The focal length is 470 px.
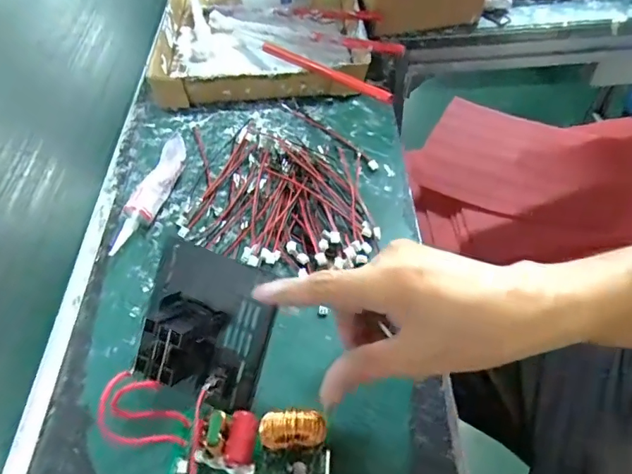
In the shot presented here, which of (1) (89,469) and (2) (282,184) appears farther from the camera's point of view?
(2) (282,184)

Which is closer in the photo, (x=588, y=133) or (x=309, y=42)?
(x=309, y=42)

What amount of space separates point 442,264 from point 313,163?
20.5 cm

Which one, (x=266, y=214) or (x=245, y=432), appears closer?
(x=245, y=432)

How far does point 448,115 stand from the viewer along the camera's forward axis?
1.148 meters

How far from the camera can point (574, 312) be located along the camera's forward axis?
250 mm

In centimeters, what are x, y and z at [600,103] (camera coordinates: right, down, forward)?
(73.8, -34.7, 121.4)

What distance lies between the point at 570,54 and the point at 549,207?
18.98 inches

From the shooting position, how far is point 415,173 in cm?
103.4

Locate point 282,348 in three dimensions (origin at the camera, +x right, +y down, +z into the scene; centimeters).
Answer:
(-2.6, 8.7, 36.6)

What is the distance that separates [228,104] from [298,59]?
9.1 cm

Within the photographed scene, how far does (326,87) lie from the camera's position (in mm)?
507

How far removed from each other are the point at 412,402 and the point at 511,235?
77.2cm

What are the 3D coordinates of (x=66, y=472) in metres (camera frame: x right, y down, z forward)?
(-0.155, 0.147, 0.292)

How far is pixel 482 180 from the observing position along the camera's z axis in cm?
99.5

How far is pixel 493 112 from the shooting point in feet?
3.748

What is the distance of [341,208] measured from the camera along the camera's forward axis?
0.403 m

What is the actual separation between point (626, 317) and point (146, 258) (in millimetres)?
345

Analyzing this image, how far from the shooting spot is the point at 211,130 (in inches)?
19.46

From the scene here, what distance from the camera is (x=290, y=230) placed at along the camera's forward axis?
15.59 inches

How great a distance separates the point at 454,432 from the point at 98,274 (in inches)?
11.75

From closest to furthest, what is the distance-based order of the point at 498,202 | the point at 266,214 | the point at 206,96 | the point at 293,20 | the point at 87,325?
the point at 87,325 < the point at 266,214 < the point at 206,96 < the point at 293,20 < the point at 498,202

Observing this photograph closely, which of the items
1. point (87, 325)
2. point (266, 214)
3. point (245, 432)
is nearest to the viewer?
point (245, 432)
